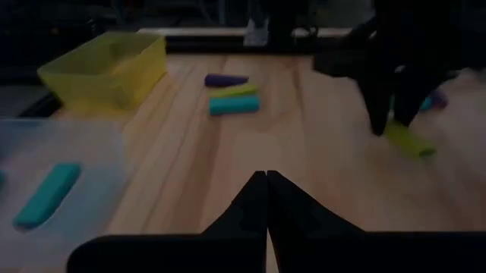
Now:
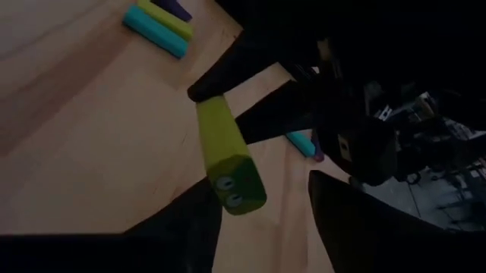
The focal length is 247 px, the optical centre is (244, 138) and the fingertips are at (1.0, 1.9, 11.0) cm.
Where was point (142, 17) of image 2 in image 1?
[219, 102]
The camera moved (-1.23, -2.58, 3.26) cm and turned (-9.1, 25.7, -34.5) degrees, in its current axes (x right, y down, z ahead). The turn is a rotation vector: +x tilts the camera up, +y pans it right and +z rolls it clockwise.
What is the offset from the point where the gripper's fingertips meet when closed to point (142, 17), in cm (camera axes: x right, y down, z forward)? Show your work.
Same point in image 1: (219, 102)
Lens distortion: small
With the camera's turn undone = (219, 102) rotated by (9.1, -25.7, 34.5) degrees = (142, 8)
Parallax in y = 8 − 17 = -9 px, too small to triangulate
Depth by eye ≈ 28.0 cm
Right of the camera ≈ -11.7 cm
Down from the camera ≈ -13.9 cm
Offset = (right, down, depth) − fingertips = (-11.7, -13.9, 28.0) − (1.0, 1.9, 11.0) = (-12.7, -15.8, 17.0) cm
Between the fingers? no
